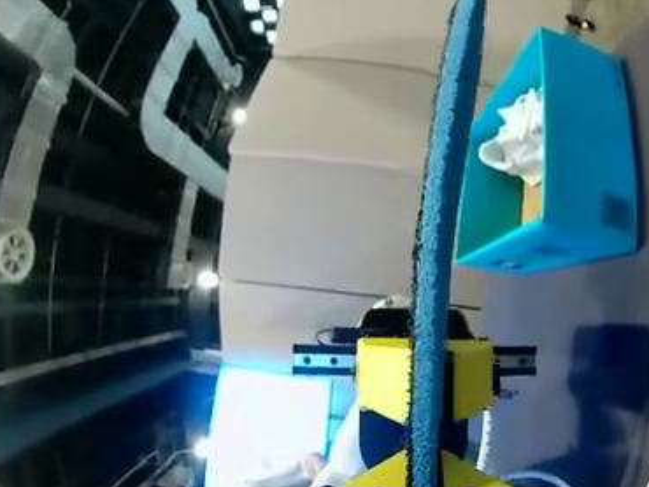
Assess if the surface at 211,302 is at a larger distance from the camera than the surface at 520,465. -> Yes
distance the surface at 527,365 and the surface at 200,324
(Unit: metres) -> 6.53
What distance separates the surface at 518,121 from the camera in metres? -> 0.52
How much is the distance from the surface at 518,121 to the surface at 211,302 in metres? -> 6.18
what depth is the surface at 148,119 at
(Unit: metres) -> 4.46
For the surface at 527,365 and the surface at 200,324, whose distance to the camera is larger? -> surface at 200,324
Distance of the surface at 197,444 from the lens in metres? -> 5.71
